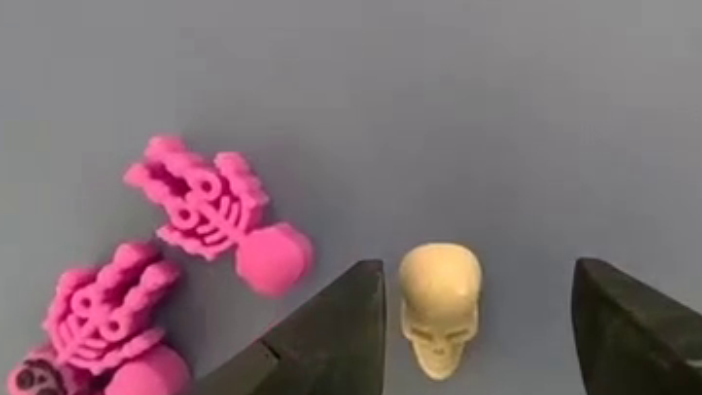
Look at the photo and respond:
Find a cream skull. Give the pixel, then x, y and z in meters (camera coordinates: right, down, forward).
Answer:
(438, 304), at (0.015, 0.018, 0.107)

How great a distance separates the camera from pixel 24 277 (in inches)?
4.85

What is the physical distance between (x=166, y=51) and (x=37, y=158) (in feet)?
0.101

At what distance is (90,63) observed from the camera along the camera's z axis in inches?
4.63

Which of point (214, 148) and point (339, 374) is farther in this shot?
point (214, 148)

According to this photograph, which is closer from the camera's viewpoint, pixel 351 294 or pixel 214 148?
pixel 351 294

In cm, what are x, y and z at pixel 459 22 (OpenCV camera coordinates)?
(2.0, -3.1, 11.0)

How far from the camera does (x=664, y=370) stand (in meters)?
0.072

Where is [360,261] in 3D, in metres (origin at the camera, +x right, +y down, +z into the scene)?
(0.002, 0.011, 0.105)

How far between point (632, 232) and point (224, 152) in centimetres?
7.6

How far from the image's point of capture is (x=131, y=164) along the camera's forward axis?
11.9 cm

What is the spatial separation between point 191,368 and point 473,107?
7.1 centimetres

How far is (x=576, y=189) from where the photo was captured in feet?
0.364

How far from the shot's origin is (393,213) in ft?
0.377

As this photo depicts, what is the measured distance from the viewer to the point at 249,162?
11.7cm

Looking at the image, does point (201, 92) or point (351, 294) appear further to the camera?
point (201, 92)

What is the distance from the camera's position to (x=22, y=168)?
0.121 meters
